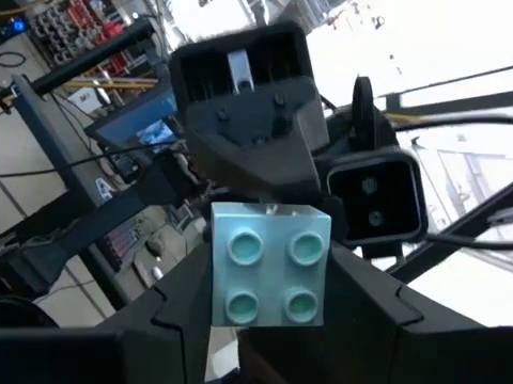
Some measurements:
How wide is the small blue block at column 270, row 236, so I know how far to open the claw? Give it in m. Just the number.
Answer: 0.030
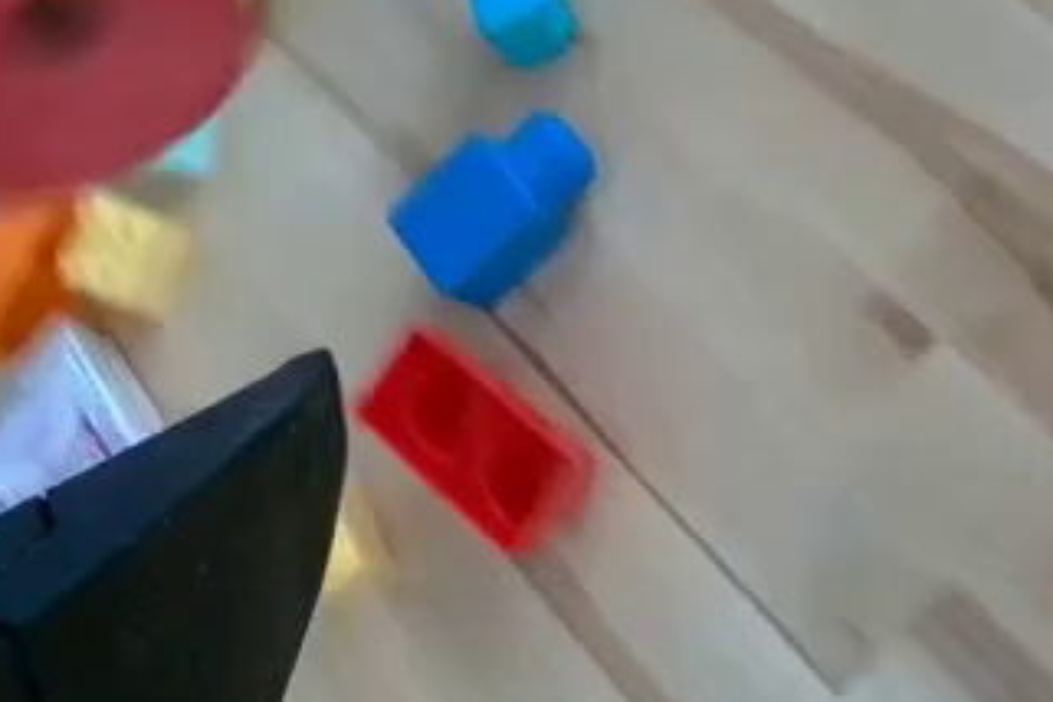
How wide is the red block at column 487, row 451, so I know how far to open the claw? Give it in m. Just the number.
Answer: 0.033
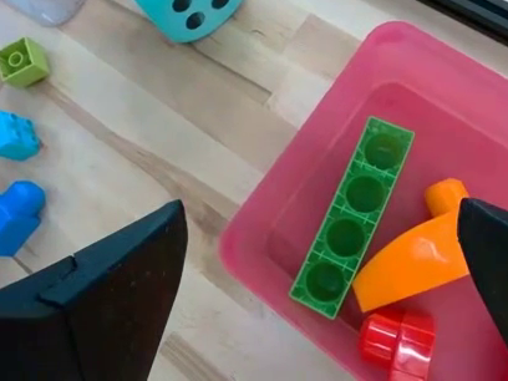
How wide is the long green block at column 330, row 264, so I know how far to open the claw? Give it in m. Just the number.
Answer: 0.031
